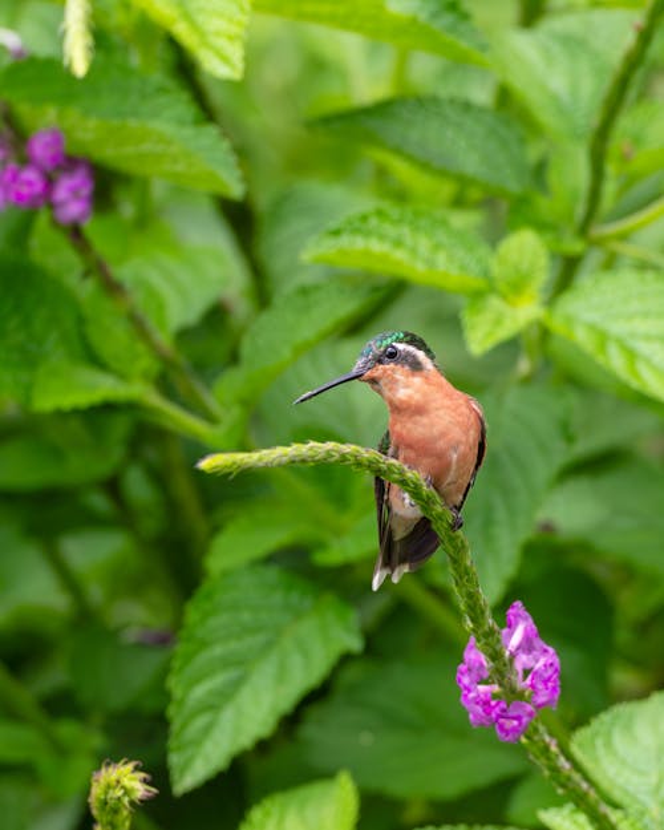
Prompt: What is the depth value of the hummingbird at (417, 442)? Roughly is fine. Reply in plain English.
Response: Close to 54 cm.

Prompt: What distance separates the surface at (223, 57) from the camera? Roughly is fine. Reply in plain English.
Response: 68 cm, roughly.

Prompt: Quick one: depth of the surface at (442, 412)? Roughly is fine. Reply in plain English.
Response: 54 cm.

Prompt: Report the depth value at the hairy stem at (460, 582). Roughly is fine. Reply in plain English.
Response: It's about 52 cm away.

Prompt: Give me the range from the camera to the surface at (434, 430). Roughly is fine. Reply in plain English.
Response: Approximately 54 cm.

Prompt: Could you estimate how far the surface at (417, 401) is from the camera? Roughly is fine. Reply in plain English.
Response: 53 cm or so.

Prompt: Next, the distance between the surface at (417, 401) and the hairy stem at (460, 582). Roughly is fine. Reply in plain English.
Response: Best guess: 5 cm.

